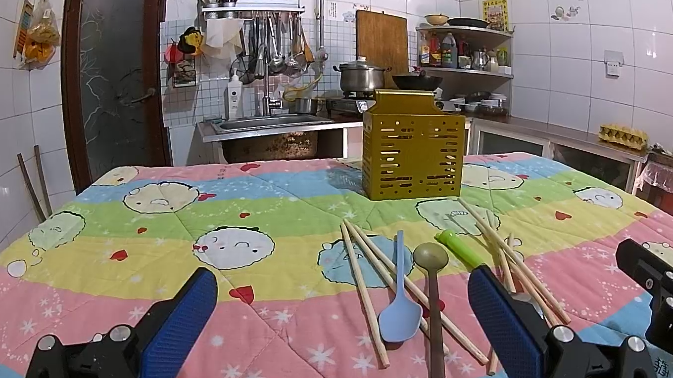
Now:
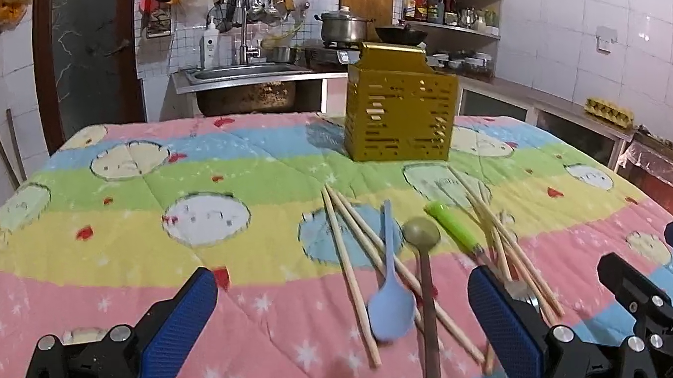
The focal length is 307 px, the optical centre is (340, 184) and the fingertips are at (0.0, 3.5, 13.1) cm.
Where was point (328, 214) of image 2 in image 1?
[346, 243]
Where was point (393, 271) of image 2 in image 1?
[402, 288]
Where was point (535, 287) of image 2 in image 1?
[540, 298]
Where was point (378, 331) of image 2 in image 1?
[387, 337]
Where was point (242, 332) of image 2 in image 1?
[263, 338]
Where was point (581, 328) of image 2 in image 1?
[584, 331]
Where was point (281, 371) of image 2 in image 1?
[297, 370]
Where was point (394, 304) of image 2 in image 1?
[402, 314]
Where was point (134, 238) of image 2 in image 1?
[166, 261]
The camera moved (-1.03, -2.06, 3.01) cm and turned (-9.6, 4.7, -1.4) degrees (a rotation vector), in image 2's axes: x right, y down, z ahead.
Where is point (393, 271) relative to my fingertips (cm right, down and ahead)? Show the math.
Same point in image 1: (402, 288)
Lens distortion: too large to triangulate
Depth ≈ 22.3 cm
Right of the camera ≈ 4.0 cm
Down from the camera ≈ 6.5 cm
Offset = (right, down, depth) − fingertips = (4.0, 6.5, 22.3) − (0.0, 3.5, 13.1) = (4.0, 3.0, 9.2) cm
If I closed now, would that point be between the fingertips? no
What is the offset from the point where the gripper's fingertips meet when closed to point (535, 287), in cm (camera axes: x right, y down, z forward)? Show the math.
Same point in image 1: (540, 298)
Lens distortion: too large to triangulate
Depth ≈ 20.2 cm
Right of the camera ≈ 15.8 cm
Down from the camera ≈ 8.3 cm
Offset = (right, down, depth) − fingertips = (15.8, 8.3, 20.2) − (0.0, 3.5, 13.1) = (15.8, 4.8, 7.1) cm
If I closed now, would that point be between the fingertips? no
